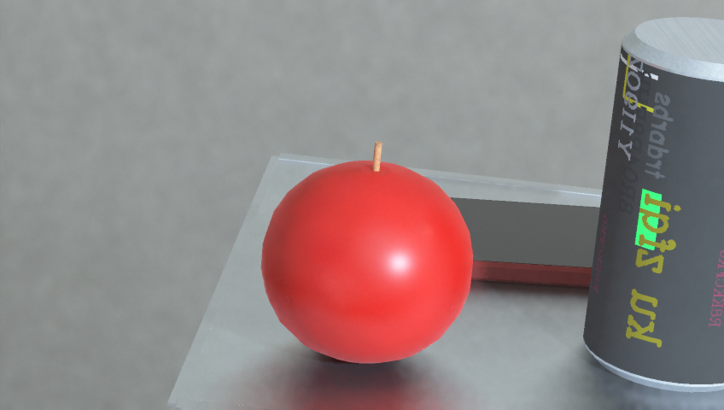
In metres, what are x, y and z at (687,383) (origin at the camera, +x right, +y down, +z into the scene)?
(0.115, 0.063, 0.802)

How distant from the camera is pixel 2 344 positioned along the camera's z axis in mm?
3621

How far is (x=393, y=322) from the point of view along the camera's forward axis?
77.4cm

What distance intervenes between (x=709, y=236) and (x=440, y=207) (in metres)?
0.093

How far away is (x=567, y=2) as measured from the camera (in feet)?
10.357

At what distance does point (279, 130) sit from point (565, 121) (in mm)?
435

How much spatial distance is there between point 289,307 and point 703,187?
148 mm

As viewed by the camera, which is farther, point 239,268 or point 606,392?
point 239,268

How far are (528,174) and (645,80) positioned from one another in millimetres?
2483

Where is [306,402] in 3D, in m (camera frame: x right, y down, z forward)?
(-0.019, 0.067, 0.772)

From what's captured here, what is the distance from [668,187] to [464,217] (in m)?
0.164

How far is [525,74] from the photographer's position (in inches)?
126.33

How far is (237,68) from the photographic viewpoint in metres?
3.344

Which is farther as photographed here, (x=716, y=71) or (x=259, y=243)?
(x=259, y=243)

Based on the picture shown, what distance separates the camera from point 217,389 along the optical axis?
0.775m

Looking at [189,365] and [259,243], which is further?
[259,243]

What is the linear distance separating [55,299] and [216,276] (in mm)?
283

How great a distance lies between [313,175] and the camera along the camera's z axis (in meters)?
0.797

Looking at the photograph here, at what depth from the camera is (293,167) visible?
3.261 ft

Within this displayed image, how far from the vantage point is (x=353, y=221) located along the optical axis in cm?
77.1

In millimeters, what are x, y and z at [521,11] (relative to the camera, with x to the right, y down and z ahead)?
(224, -272, 3182)
